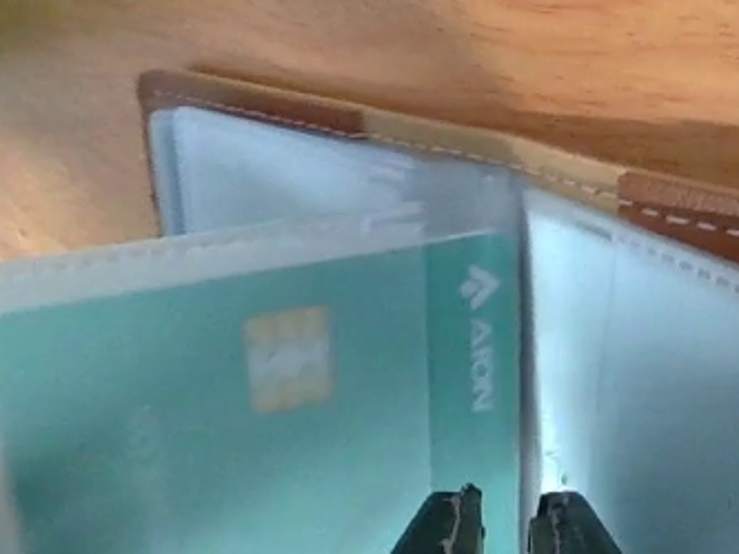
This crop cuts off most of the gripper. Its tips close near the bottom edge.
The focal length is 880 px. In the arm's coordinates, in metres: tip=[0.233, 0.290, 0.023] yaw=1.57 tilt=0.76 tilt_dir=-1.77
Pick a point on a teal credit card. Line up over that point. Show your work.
Teal credit card: pixel (227, 446)
Going straight down, the gripper lands at: (577, 488)
Offset right in the image ~ -0.017 m
Offset up in the image ~ 0.014 m
Image right, in the arm's axes = (cos(yaw), sin(yaw)) = (cos(1.57), sin(1.57)) = (0.001, 1.000)
Image up, in the arm's axes = (-sin(yaw), cos(yaw)) = (-1.000, 0.001)
Move = offset right * image right + offset up * image up = -0.017 * (0.001, 1.000) + 0.014 * (-1.000, 0.001) = (-0.014, -0.017) m
Target = tip + move = (0.233, 0.290) + (-0.014, -0.017) = (0.219, 0.273) m
Distance to move = sqrt((-0.014)**2 + (-0.017)**2) = 0.022 m
Lined up already (within 0.02 m)? 0.022 >= 0.02, so no
